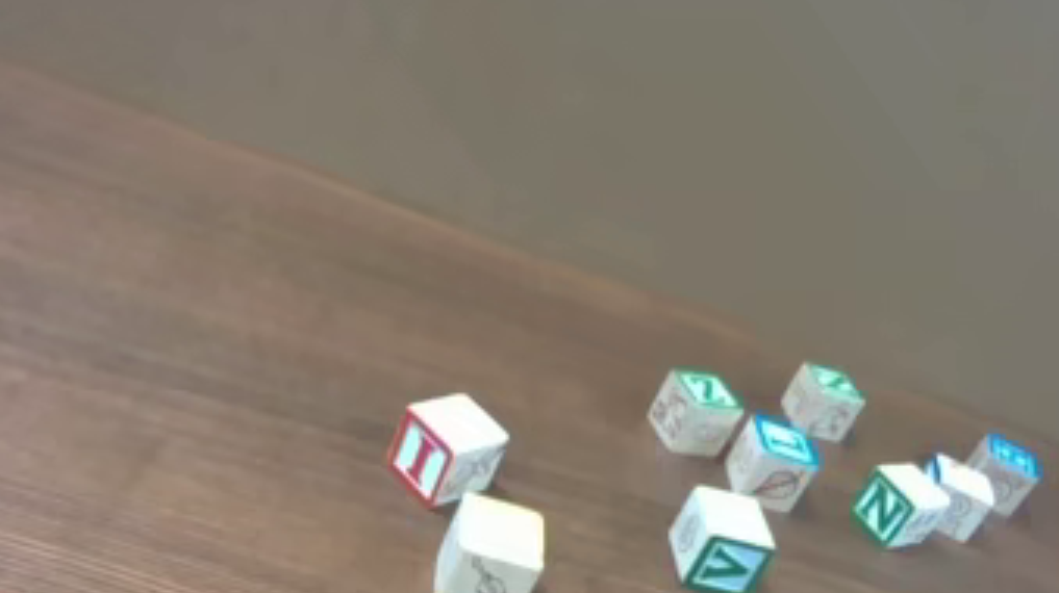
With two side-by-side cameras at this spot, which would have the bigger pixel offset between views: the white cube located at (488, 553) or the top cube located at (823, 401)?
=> the white cube
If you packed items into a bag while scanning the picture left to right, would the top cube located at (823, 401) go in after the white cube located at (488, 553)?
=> yes
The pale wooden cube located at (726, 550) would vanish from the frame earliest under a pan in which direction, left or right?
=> left
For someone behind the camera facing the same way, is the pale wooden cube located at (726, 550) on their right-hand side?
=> yes
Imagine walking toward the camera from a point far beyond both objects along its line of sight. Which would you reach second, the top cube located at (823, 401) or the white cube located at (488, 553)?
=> the white cube
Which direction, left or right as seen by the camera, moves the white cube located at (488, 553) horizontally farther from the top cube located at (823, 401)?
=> left
